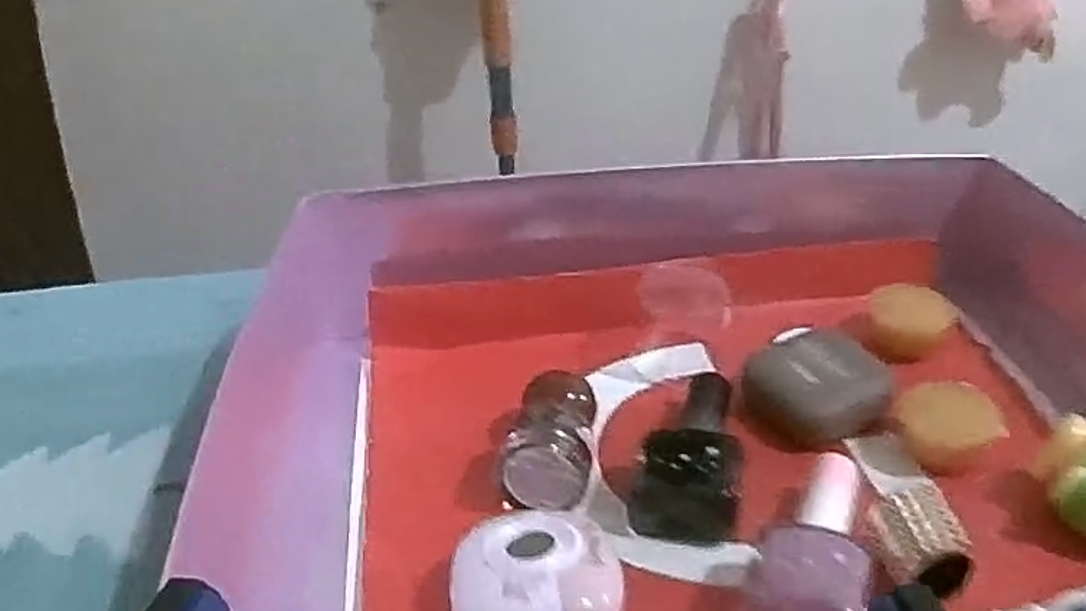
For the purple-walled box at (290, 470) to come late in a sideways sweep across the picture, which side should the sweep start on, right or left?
Right

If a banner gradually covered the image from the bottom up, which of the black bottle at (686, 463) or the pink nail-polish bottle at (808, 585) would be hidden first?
The pink nail-polish bottle

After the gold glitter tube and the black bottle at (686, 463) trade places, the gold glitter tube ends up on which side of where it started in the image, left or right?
Left

